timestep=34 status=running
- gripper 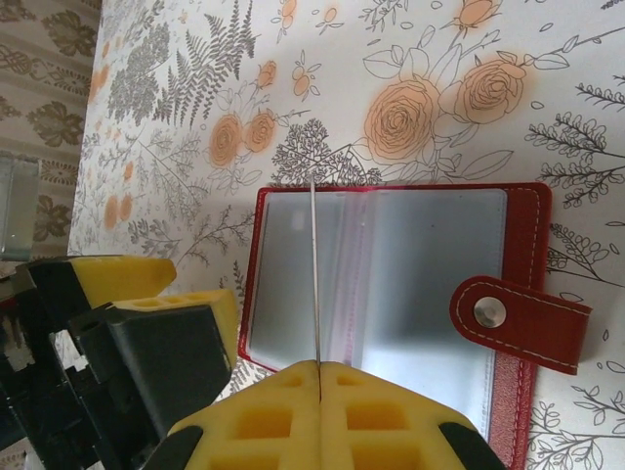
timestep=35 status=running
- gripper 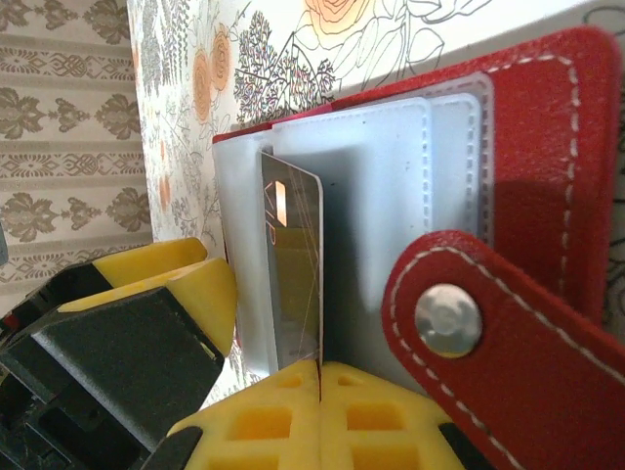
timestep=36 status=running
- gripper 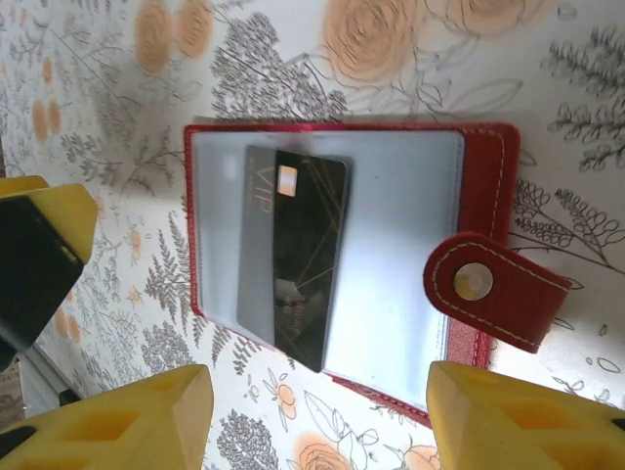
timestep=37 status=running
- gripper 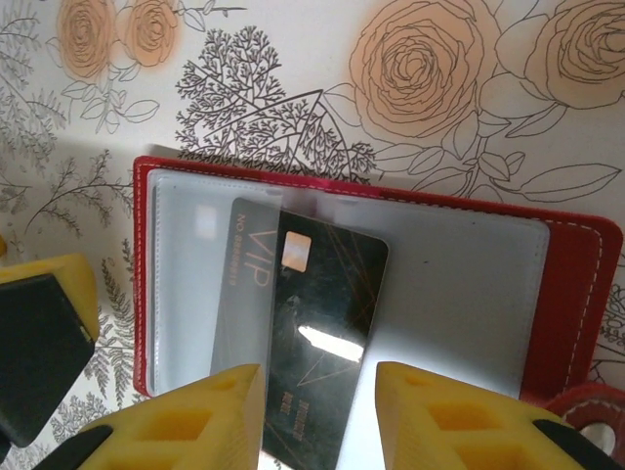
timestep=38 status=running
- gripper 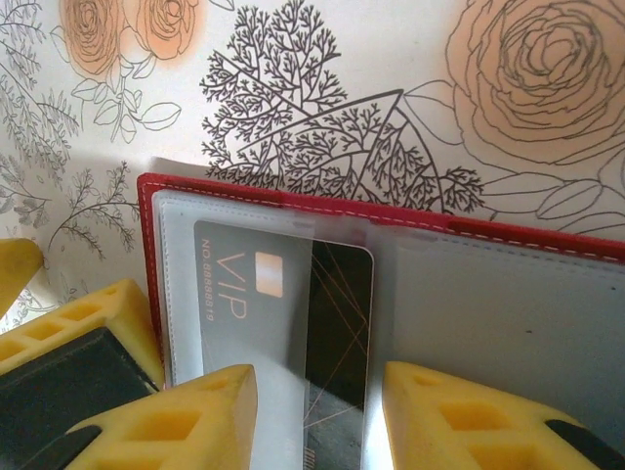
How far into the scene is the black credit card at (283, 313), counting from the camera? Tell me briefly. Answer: That's 103 millimetres.
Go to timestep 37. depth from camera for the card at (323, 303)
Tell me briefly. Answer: That's 114 millimetres.
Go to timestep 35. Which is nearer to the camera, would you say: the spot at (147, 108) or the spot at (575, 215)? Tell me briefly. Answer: The spot at (575, 215) is the nearer one.
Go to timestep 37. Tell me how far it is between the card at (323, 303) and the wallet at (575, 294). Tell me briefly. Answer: Roughly 65 millimetres.
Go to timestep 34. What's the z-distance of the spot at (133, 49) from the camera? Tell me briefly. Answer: It's 433 millimetres away.
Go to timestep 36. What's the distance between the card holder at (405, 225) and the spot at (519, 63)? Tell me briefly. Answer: It's about 57 millimetres.
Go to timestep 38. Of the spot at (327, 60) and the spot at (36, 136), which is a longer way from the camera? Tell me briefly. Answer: The spot at (36, 136), by depth.
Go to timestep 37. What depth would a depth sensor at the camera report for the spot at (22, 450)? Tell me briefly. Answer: Looks like 240 millimetres.
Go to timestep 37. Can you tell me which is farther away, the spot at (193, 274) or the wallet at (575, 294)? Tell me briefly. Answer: Farther: the spot at (193, 274)
